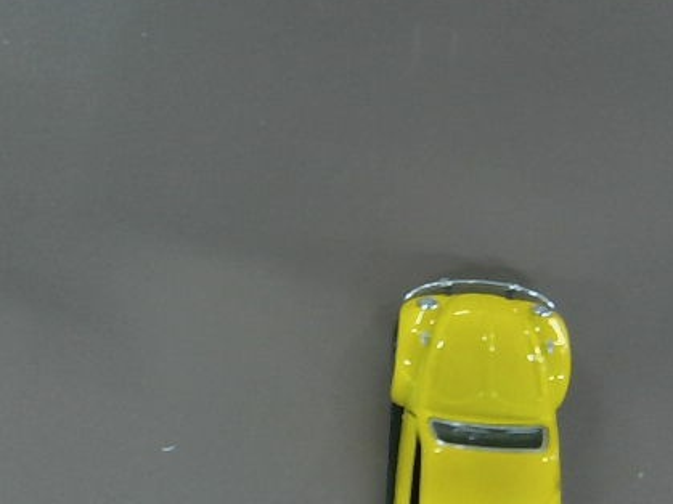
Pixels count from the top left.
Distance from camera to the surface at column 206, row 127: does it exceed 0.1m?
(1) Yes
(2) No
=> (1) Yes
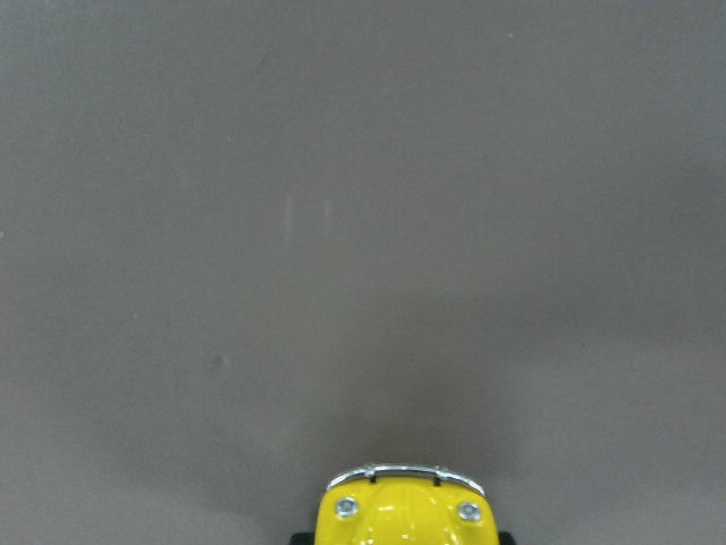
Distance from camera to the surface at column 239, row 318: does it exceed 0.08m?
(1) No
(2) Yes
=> (2) Yes
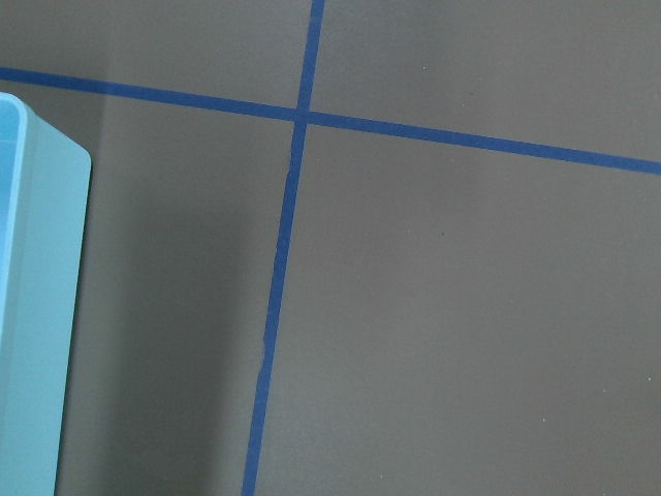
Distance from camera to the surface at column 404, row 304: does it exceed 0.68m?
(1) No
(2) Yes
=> (1) No
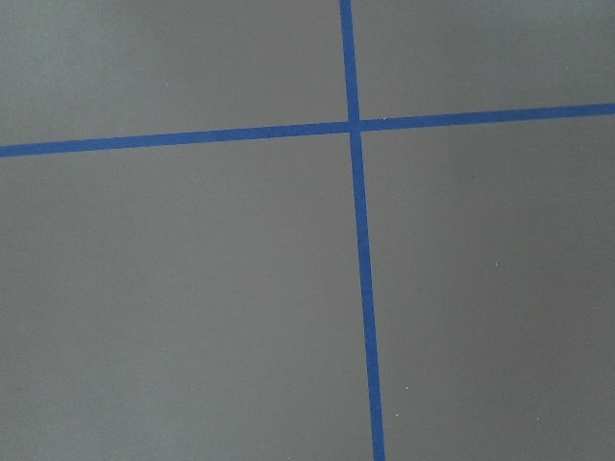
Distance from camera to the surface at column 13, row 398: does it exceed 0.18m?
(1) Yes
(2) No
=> (1) Yes
